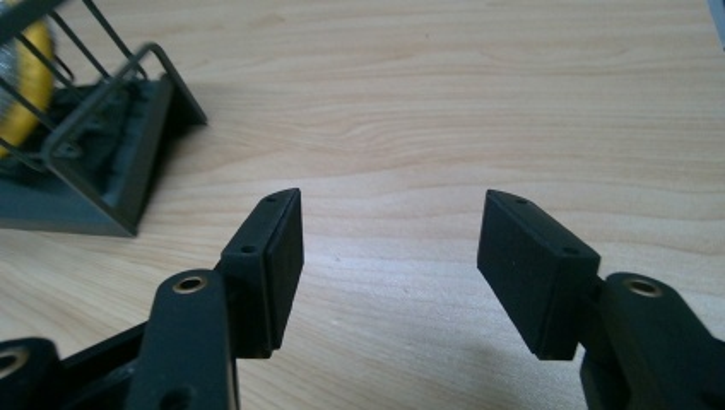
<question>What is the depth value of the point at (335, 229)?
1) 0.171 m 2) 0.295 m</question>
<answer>1)</answer>
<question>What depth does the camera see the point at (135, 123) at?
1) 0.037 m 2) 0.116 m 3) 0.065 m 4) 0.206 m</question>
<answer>4)</answer>
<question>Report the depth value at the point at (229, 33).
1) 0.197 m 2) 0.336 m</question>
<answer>2)</answer>
